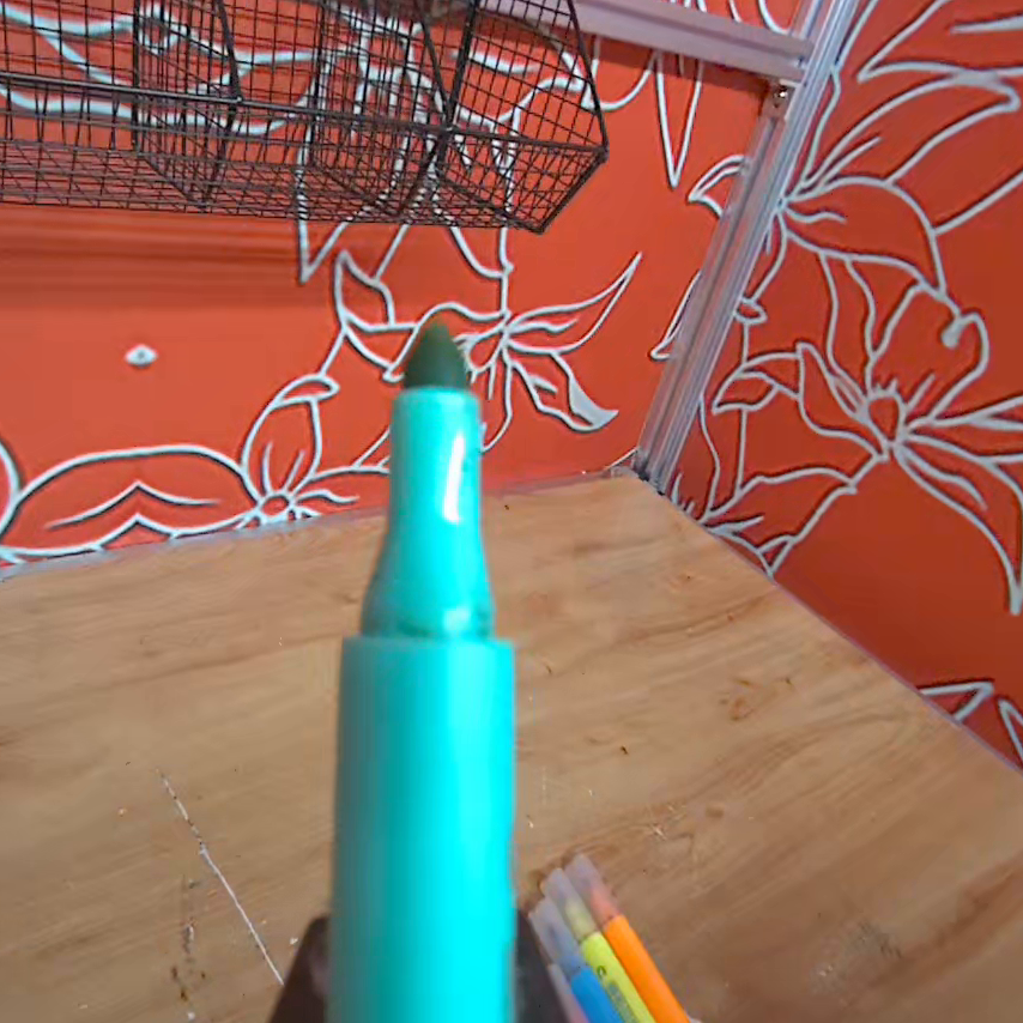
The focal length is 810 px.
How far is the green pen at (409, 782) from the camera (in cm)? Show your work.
Real span ≈ 1.4 cm
Edges: (337, 782), (513, 784)
Span in the image = √((513 − 337)² + (784 − 782)²) = 176 px
Depth = focal length × real span ÷ span in the image = 810 × 1.4 ÷ 176 = 6.4 cm
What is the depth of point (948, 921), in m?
0.471
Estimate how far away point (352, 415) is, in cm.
68.6
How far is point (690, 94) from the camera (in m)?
0.700
